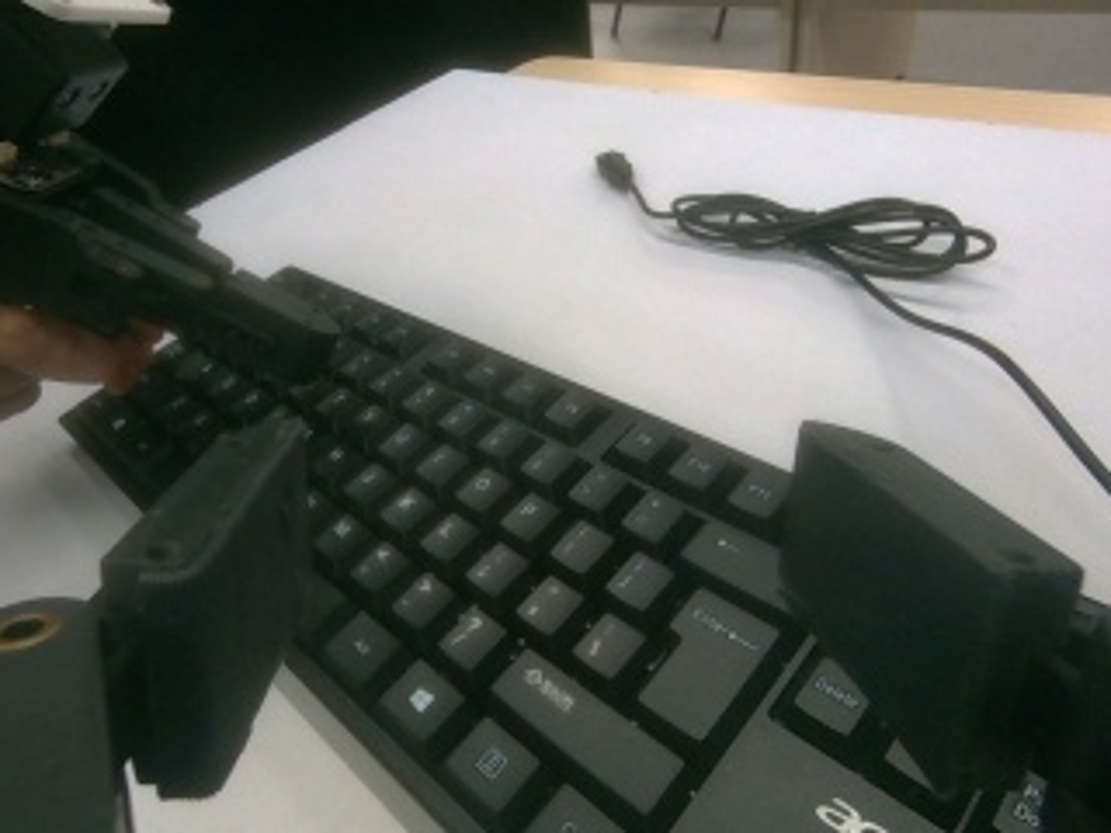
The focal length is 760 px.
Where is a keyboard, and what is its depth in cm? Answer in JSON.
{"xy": [557, 650], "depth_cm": 18.4}
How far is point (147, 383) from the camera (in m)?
0.315
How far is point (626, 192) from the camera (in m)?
0.396
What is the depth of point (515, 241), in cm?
38.2
